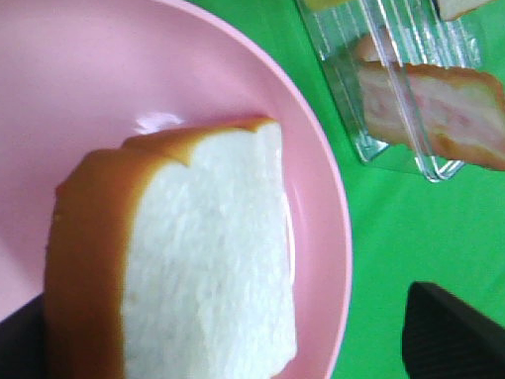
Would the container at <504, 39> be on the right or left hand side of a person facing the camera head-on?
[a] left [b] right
[a]
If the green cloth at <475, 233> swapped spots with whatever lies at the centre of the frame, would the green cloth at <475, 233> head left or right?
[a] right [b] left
[b]
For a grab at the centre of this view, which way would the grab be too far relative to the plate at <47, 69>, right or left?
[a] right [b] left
[a]
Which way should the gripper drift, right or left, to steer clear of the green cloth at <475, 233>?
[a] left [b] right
[a]
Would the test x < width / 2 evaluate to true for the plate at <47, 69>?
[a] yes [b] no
[a]
